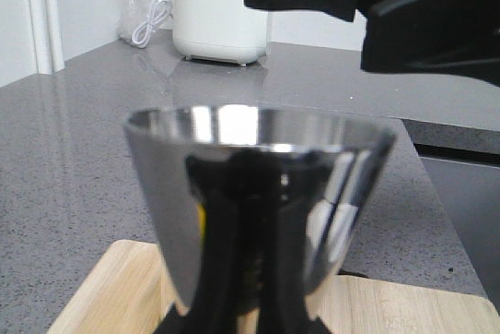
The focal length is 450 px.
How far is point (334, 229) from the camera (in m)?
0.07
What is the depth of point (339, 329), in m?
0.28
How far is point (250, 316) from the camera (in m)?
0.07
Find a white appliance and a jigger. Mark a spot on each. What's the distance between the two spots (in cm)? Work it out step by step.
White appliance: pixel (215, 28), depth ≈ 94.9 cm
Jigger: pixel (256, 192), depth ≈ 6.1 cm
Gap across the image ≈ 34.1 cm
Depth gap = 94.9 - 6.1 = 88.8 cm
Total distance = √(gap across the image² + depth gap²) = √(34.1² + 88.8²) = 95.1 cm
